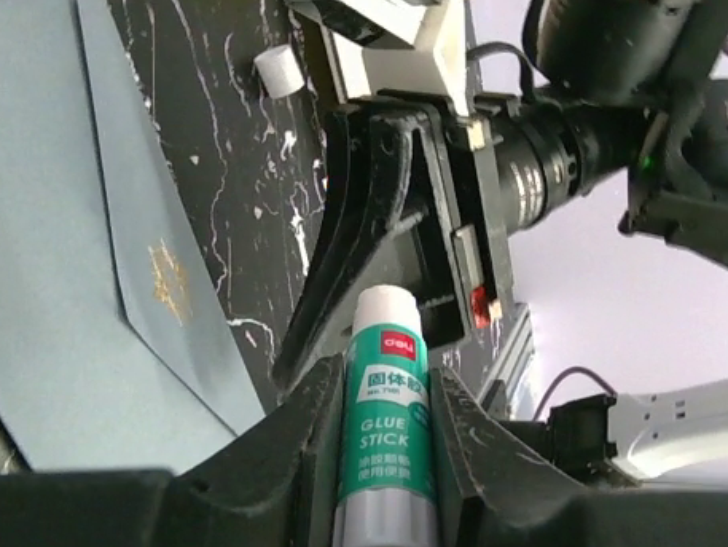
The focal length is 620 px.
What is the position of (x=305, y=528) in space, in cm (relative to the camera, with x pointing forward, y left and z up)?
(8.1, 0.8, -3.3)

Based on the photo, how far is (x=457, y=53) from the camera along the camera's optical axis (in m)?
0.239

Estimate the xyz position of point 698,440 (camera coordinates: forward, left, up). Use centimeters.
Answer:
(47.1, -26.5, -13.3)

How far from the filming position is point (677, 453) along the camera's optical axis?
0.488m

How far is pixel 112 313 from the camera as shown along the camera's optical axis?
233 mm

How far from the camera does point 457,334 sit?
26.2 cm

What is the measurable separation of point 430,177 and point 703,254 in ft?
0.499

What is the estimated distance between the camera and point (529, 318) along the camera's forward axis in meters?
0.890

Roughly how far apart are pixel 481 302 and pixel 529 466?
182 mm

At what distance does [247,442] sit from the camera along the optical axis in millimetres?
94

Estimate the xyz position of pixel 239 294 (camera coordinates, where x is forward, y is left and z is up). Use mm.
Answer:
(304, 60, -10)

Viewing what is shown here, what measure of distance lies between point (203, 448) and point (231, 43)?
7.65 inches

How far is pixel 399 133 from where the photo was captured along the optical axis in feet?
0.734

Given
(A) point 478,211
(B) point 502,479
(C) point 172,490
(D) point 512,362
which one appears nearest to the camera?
(C) point 172,490

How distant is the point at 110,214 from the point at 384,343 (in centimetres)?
14.2

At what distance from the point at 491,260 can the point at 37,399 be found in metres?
0.171

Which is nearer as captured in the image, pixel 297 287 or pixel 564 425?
pixel 297 287

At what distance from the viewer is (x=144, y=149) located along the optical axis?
0.255m

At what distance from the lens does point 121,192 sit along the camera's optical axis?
0.242 metres

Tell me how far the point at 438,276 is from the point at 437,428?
0.147 m

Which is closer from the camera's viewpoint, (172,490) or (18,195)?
(172,490)

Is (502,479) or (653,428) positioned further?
(653,428)

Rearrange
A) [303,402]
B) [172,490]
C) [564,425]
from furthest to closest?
[564,425] → [303,402] → [172,490]
